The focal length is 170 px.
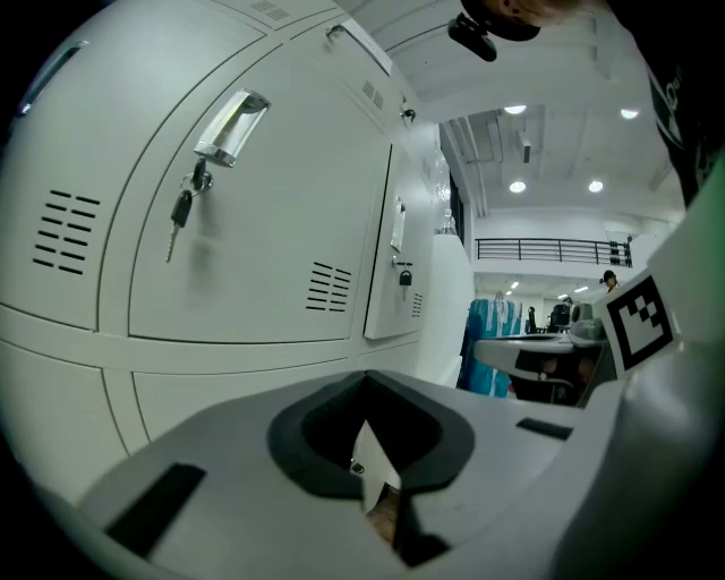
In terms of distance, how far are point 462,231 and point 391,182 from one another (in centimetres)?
574.6

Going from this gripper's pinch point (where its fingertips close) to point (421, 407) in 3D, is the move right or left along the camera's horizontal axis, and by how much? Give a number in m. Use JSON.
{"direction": "right", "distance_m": 0.018}

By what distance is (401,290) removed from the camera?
0.35 metres

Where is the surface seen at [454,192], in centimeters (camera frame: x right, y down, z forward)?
(265.8, -280.7, 422.3)

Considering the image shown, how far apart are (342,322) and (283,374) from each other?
107 millimetres

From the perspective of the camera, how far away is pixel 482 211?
525.3 centimetres

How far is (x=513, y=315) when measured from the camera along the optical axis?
1.15m

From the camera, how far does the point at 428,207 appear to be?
0.48m

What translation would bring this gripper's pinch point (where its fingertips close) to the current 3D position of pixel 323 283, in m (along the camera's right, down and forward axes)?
(-0.059, -0.060, 0.107)

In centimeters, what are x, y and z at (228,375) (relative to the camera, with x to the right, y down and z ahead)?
(-13.3, 8.6, 13.1)

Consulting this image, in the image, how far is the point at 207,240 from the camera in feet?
0.38

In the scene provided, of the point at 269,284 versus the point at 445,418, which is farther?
the point at 269,284

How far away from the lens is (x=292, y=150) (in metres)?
0.16

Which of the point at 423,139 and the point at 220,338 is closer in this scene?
the point at 220,338

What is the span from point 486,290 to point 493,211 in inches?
118.30

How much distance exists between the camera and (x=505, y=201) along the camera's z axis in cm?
447.9

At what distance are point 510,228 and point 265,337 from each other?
7.34 metres

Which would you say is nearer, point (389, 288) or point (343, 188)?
point (343, 188)

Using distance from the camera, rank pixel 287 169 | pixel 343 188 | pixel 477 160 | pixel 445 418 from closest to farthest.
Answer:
pixel 445 418 → pixel 287 169 → pixel 343 188 → pixel 477 160

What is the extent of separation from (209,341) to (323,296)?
13.7cm

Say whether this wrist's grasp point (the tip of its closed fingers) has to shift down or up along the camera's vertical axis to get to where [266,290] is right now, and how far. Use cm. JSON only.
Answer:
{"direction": "up", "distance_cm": 5.1}

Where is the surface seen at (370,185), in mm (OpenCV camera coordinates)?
(14, -182, 274)

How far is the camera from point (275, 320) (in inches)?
6.74

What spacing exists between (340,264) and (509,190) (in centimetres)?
672.1

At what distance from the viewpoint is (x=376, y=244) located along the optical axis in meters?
0.30

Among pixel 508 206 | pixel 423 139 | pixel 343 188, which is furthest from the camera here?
pixel 508 206

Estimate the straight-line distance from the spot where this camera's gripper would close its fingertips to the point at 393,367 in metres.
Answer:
0.31
